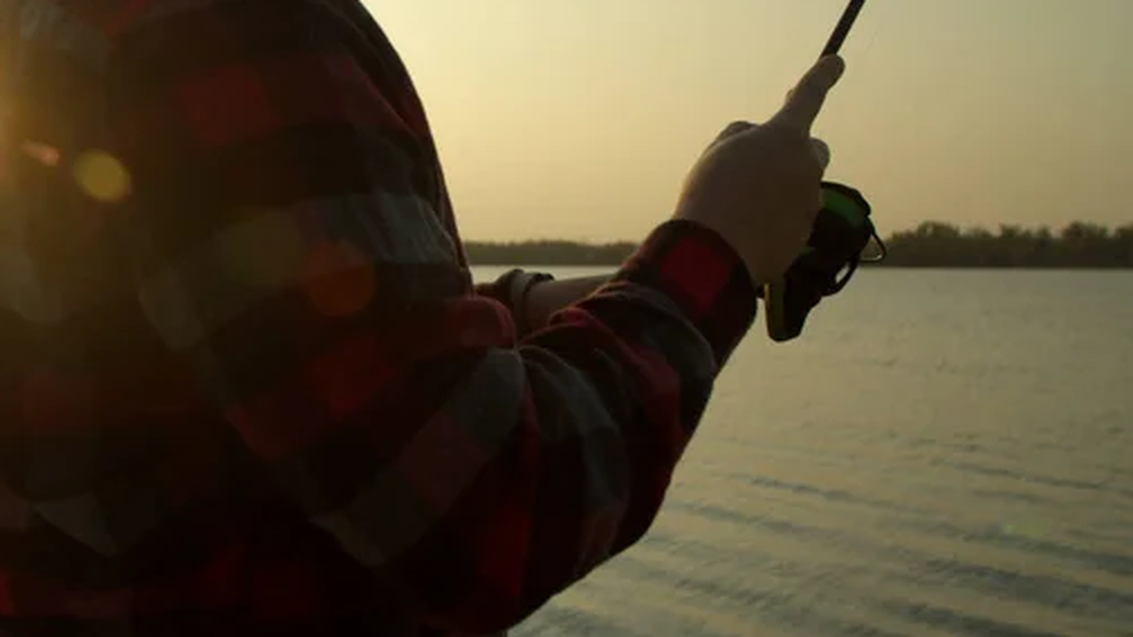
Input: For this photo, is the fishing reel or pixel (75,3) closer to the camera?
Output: Pretty sure it's pixel (75,3).
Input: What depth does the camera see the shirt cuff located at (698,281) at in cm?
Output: Depth: 119.0 cm.
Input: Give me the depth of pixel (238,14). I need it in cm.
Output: Roughly 105.1 cm from the viewpoint.
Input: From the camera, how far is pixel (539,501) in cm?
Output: Looks like 109.7 cm.
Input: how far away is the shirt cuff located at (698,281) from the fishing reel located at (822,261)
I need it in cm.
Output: I get 30.4 cm.
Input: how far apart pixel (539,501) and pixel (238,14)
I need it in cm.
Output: They're about 28.3 cm apart.
